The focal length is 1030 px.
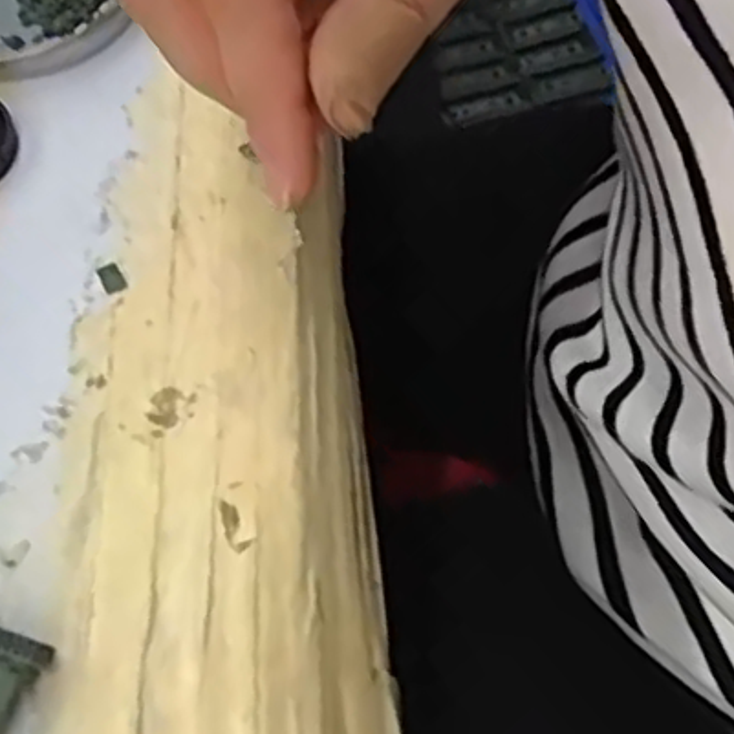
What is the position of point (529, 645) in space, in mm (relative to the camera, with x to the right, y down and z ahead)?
(92, 156, 566)

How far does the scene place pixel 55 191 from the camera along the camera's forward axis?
0.30 meters

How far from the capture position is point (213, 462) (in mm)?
260

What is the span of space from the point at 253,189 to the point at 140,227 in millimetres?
33

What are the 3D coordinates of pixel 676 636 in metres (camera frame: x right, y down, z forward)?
(0.105, 0.091, 0.337)

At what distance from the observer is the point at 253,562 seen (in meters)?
0.24

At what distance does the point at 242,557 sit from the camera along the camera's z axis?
0.807ft

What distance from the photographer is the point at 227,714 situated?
22.7 cm

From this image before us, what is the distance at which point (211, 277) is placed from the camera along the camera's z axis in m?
0.28

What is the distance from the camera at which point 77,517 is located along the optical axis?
25.8 cm

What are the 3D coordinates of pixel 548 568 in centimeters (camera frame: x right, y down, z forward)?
(10.4, 11.4, 57.2)

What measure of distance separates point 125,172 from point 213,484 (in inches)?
4.00

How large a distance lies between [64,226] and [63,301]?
0.02 metres

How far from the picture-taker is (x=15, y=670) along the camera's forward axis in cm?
23.2

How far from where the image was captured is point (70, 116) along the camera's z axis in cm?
31.3

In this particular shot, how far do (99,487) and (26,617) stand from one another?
0.115 ft
